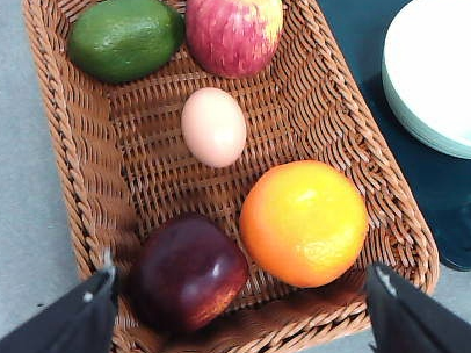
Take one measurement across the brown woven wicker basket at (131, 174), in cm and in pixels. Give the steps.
Physical span ≈ 19.6 cm
Opposite edges: (64, 194), (366, 107)
Apparent span = √((366 - 64)² + (194 - 107)²) = 314 px
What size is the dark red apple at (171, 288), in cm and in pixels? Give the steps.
Physical span ≈ 6.4 cm
Opposite edges: (143, 319), (223, 234)
Apparent span = √((223 - 143)² + (319 - 234)²) = 117 px
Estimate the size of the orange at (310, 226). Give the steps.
Physical span ≈ 7.3 cm
Opposite edges: (253, 188), (357, 257)
Apparent span = √((357 - 253)² + (257 - 188)²) = 125 px
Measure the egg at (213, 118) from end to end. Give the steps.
Physical span ≈ 5.5 cm
Opposite edges: (213, 87), (213, 166)
Apparent span = 166 - 87 = 79 px
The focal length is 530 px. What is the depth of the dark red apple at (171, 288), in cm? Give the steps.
Depth = focal length × physical span / apparent span = 530 × 6.4 / 117 = 29.0 cm
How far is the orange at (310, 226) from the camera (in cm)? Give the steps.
Depth = focal length × physical span / apparent span = 530 × 7.3 / 125 = 31.0 cm
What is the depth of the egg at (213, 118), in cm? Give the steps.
Depth = focal length × physical span / apparent span = 530 × 5.5 / 79 = 36.9 cm
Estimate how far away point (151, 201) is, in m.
0.363
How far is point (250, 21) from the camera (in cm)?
35.3
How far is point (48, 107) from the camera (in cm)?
32.6
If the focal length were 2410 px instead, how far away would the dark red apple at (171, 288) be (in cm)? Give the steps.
Depth = focal length × physical span / apparent span = 2410 × 6.4 / 117 = 131.8 cm
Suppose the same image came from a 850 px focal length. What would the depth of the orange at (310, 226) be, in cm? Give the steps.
Depth = focal length × physical span / apparent span = 850 × 7.3 / 125 = 49.6 cm
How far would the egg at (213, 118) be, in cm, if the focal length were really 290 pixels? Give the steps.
Depth = focal length × physical span / apparent span = 290 × 5.5 / 79 = 20.2 cm
